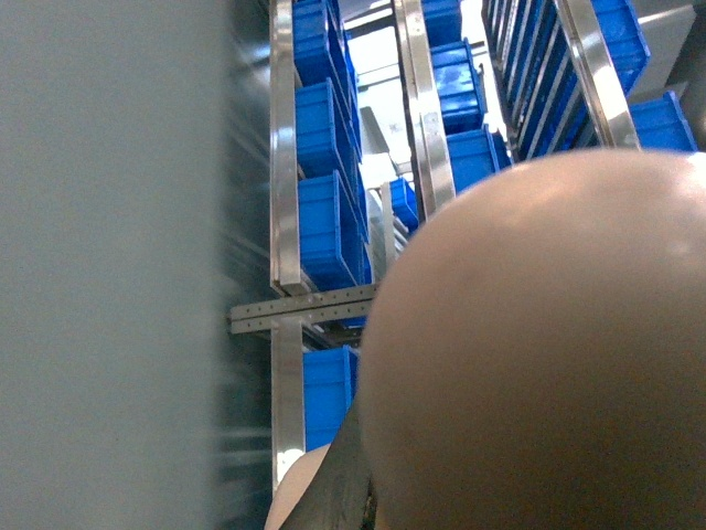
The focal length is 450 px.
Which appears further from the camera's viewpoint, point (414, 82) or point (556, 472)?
point (414, 82)

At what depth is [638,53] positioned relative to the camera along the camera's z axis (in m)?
1.448

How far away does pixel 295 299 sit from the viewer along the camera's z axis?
160.6cm

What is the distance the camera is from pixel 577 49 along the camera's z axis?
1440 millimetres

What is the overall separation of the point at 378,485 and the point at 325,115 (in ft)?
5.897

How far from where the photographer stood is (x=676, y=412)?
0.049 metres

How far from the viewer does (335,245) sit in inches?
59.10

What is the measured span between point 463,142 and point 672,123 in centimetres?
61.2

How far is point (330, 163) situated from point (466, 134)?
0.526m

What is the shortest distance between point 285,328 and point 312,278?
277 millimetres

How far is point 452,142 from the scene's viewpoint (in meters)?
1.491

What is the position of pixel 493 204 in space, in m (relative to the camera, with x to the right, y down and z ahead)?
(0.018, -0.010, 0.062)

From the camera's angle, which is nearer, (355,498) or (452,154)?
(355,498)

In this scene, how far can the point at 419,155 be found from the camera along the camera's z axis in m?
1.452

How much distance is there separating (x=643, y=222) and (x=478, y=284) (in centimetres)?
2.1

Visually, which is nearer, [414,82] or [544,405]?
[544,405]

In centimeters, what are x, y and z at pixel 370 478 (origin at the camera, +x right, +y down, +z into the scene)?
(0.1, 3.2, 7.0)

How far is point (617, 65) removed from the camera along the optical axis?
1475 mm

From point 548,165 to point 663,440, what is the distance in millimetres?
38

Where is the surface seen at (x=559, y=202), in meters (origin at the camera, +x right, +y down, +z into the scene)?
(0.026, -0.010, 0.058)

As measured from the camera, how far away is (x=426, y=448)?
0.057 m
